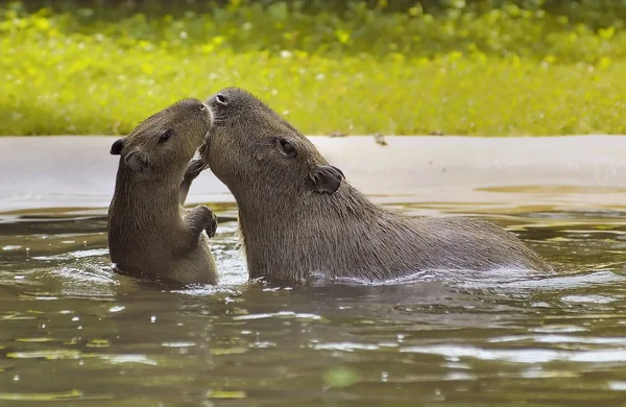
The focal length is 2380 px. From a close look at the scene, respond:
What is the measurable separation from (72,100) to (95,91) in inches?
41.0

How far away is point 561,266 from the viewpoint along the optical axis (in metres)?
13.2

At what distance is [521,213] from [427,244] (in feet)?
19.3

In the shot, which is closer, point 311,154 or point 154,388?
point 154,388

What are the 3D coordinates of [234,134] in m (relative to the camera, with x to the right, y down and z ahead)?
(-0.41, -0.36, 12.36)

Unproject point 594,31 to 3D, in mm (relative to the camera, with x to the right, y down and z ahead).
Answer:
(4195, -2560, 35437)

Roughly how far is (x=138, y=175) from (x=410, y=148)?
9.82 m

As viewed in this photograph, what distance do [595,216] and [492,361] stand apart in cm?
909

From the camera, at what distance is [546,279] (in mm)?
12094

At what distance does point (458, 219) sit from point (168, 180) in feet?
5.21

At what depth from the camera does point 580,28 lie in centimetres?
3525

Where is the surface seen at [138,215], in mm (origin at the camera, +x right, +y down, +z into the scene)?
(-945, 65, 12844)

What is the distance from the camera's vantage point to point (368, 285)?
12.0m

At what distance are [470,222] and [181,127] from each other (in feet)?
5.30

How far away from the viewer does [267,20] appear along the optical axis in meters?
36.8

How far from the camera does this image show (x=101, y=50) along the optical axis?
33.1m

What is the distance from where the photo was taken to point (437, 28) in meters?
35.5

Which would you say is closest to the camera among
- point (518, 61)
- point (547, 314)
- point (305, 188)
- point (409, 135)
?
point (547, 314)

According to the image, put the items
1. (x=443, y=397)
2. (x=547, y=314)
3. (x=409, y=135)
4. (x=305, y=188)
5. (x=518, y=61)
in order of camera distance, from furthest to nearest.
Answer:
(x=518, y=61) > (x=409, y=135) > (x=305, y=188) > (x=547, y=314) > (x=443, y=397)

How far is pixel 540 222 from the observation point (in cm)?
1720

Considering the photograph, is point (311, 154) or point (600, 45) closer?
point (311, 154)

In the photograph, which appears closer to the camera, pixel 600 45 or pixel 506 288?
pixel 506 288

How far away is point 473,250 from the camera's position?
12203mm
